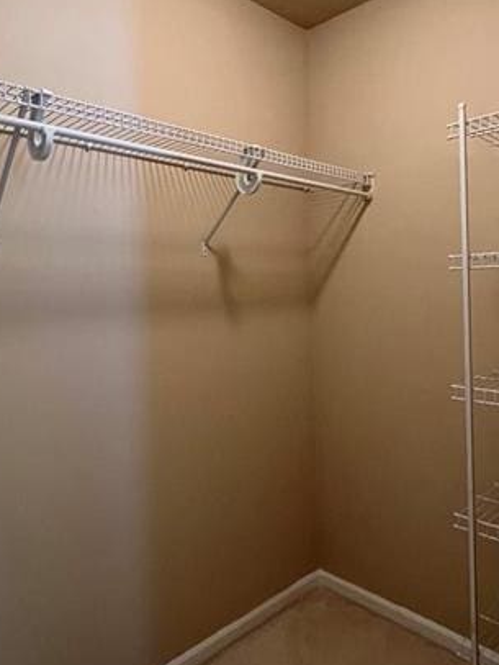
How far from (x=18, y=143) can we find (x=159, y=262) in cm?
58

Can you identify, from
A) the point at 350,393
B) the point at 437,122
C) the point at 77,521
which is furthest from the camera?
the point at 350,393

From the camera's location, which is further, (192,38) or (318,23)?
(318,23)

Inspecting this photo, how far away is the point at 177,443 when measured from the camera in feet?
5.98

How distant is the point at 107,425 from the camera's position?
1634 mm

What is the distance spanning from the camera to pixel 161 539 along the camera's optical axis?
70.8 inches

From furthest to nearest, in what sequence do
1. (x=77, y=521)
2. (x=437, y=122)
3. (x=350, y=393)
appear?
(x=350, y=393) → (x=437, y=122) → (x=77, y=521)

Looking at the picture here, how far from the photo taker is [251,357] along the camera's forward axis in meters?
2.06

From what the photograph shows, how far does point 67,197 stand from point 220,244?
1.95 ft

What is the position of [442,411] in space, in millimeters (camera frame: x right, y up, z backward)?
(697, -278, -1950)

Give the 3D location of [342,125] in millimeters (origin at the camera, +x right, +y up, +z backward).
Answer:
(386, 870, -2140)

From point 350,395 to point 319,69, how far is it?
55.0 inches

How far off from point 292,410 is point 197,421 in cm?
52

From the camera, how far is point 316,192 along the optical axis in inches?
87.3

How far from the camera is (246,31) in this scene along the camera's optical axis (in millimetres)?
1974

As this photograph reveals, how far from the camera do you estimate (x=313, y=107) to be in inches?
87.8

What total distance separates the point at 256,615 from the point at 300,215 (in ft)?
5.28

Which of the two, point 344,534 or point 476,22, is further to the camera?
point 344,534

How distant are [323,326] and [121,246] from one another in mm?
1003

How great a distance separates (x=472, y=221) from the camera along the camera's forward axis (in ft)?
6.00

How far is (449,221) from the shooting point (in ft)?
6.15

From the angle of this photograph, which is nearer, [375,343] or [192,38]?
[192,38]

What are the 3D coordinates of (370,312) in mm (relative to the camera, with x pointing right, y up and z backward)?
(483, 92, -2123)
